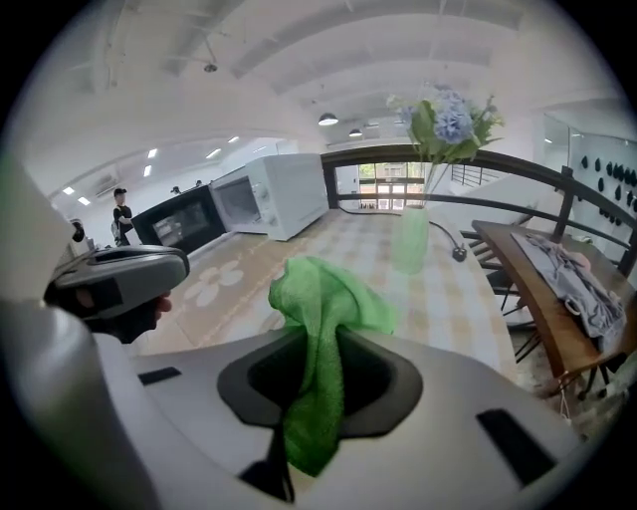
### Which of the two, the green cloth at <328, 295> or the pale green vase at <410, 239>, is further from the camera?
I'd go with the pale green vase.

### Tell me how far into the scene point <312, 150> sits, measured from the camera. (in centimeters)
That's 457 centimeters.

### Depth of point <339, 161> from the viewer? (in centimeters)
67 centimeters, roughly.

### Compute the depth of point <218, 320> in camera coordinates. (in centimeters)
Estimated at 24 centimeters.

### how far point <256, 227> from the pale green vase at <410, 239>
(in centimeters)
Looks like 52 centimeters.

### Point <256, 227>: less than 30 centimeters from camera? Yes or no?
No.

